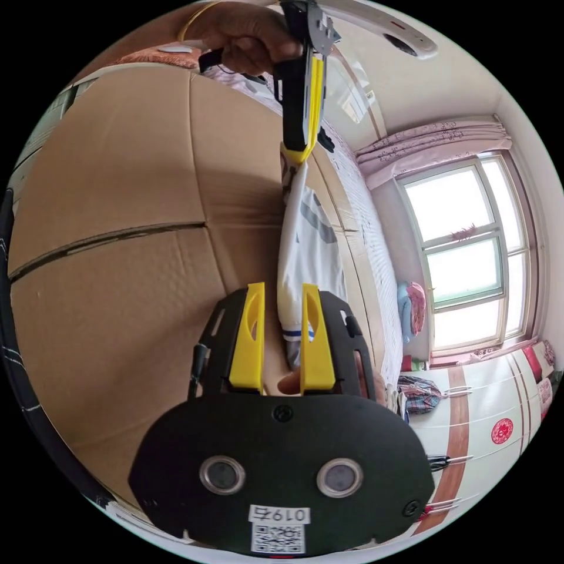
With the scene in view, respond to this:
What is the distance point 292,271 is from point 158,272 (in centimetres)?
19.3

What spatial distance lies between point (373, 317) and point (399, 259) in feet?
6.736

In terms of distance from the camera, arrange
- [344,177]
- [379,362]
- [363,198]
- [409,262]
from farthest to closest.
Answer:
[409,262] → [363,198] → [344,177] → [379,362]

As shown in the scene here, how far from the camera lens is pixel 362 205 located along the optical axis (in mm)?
1294

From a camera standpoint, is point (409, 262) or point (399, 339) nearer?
point (399, 339)

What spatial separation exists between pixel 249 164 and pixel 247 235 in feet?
0.570

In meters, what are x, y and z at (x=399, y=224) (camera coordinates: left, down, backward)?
(-1.753, -0.925, -2.007)

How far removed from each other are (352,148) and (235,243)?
8.630ft

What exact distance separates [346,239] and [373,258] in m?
0.669

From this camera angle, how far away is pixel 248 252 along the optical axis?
0.238 meters

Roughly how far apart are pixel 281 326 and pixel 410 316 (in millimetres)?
2253

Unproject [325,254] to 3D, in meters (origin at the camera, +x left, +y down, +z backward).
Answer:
(-0.098, -0.074, -0.361)

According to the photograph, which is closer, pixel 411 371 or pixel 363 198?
pixel 363 198

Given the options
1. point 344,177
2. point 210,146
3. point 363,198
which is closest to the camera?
point 210,146

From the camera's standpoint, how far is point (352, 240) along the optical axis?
0.671m

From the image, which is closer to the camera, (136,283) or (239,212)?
(136,283)

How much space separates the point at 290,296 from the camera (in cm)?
23.3

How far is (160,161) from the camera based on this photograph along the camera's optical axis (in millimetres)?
150

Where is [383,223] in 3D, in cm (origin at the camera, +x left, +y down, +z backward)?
(-153.8, -95.6, -212.8)

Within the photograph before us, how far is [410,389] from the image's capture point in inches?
59.76

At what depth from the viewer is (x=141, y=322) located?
0.126 m

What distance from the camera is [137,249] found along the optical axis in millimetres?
132

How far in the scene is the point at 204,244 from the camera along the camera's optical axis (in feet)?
0.625
